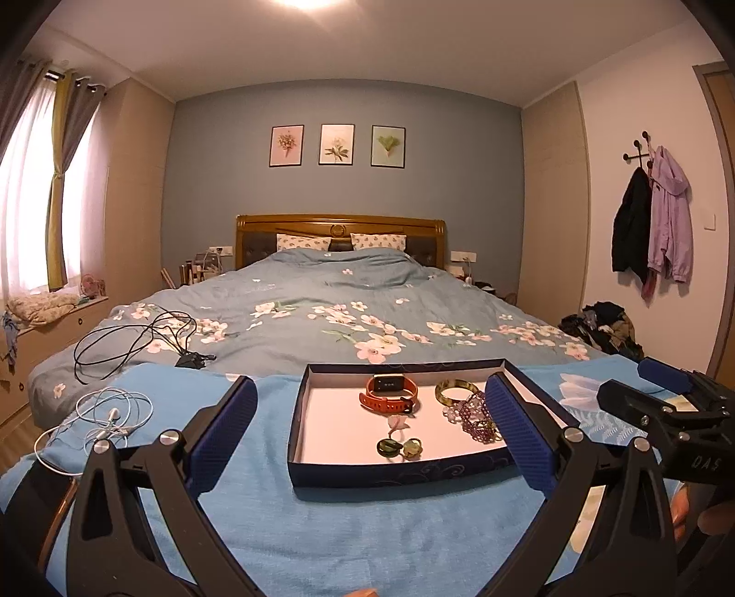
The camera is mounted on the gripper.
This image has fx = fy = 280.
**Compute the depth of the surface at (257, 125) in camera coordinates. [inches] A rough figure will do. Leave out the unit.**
82

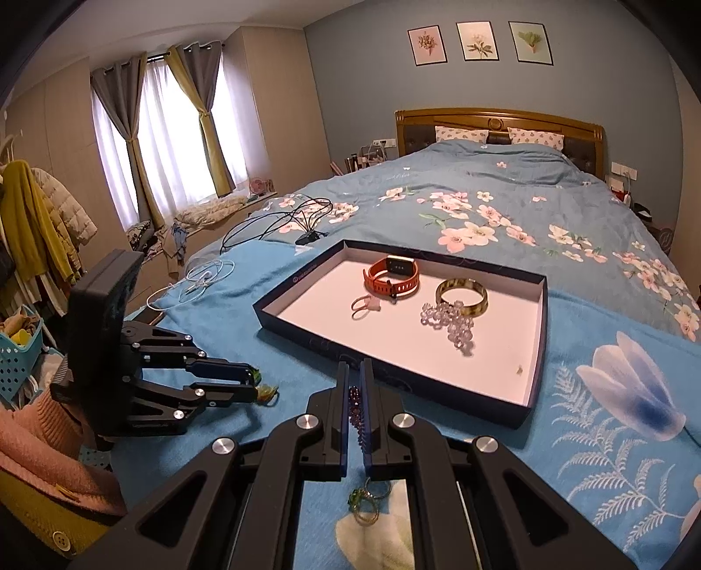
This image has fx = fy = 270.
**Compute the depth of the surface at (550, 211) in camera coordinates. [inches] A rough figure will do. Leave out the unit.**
29

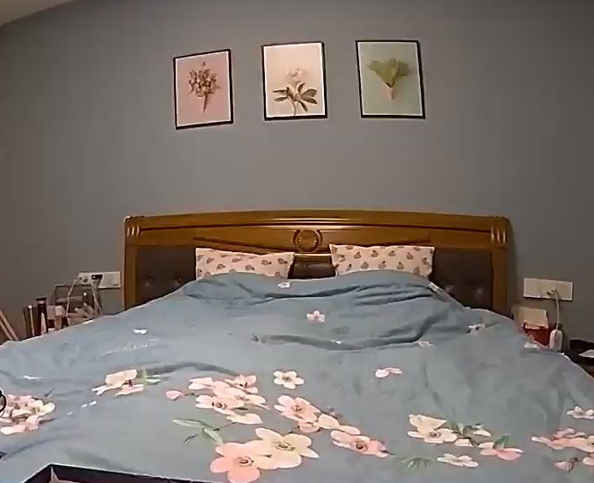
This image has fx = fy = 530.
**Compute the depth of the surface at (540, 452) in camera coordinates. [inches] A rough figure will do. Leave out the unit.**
28

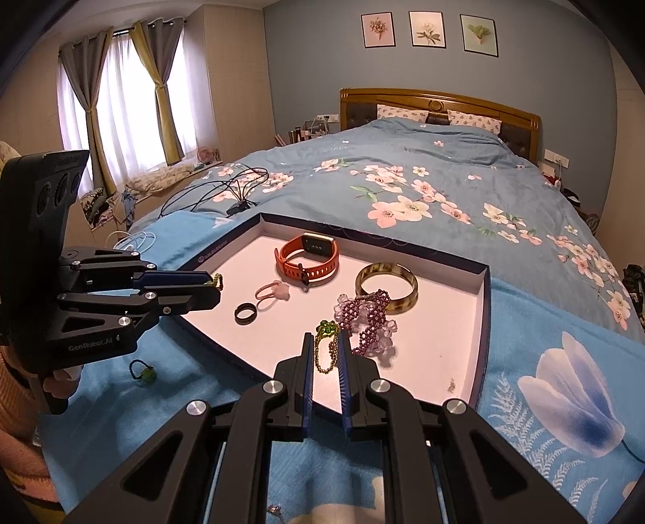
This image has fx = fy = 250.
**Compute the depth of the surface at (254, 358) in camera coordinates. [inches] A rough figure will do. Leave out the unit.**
7

